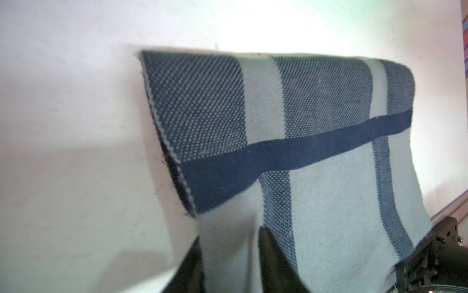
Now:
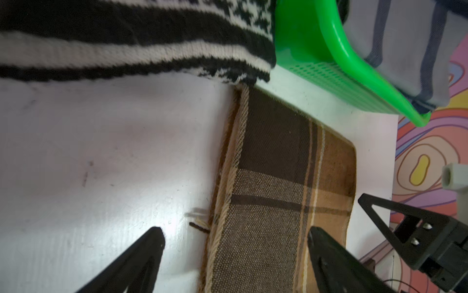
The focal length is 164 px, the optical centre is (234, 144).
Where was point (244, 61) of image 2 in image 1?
out of view
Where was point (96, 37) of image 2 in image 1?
moved
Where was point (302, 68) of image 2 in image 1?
out of view
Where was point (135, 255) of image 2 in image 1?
on the gripper
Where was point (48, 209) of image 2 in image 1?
out of view
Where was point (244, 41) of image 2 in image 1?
out of view
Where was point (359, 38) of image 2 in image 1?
out of view
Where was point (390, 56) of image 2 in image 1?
out of view
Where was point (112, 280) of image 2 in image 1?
on the gripper
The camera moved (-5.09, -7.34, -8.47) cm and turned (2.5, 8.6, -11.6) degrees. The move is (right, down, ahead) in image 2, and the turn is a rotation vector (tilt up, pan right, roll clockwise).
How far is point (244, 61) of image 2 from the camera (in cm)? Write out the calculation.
Match in image 1: out of view, so can't triangulate
Estimated depth ≈ 13.1 cm
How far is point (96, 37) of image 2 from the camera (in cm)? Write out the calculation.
Match in image 1: it moved, so can't triangulate
Estimated depth ≈ 8.0 cm
